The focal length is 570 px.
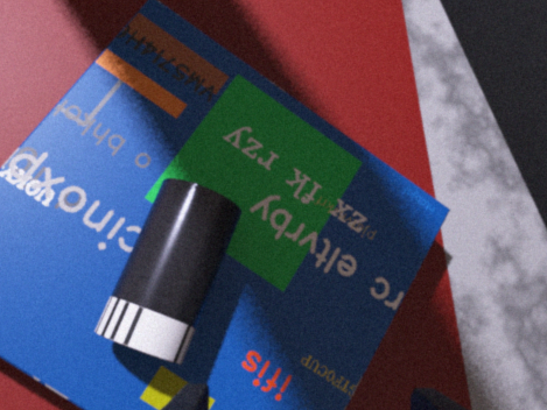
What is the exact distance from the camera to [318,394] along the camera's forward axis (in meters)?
0.238

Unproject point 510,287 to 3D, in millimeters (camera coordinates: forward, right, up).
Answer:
(309, 129, -44)

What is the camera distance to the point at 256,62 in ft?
0.980

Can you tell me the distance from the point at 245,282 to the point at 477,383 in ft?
0.462

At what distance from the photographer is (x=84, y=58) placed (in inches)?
10.94

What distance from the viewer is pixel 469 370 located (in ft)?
0.965

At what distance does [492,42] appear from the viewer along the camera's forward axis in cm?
74.8

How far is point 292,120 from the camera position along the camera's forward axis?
25.9 cm

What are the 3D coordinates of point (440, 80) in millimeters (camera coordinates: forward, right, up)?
(324, 96, 71)

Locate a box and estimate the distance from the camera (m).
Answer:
(274, 280), 0.243 m

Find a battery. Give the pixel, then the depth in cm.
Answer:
(170,270), 20.1 cm

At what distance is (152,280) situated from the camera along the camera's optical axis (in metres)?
0.200

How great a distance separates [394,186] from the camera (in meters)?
0.265

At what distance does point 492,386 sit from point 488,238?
0.252 feet
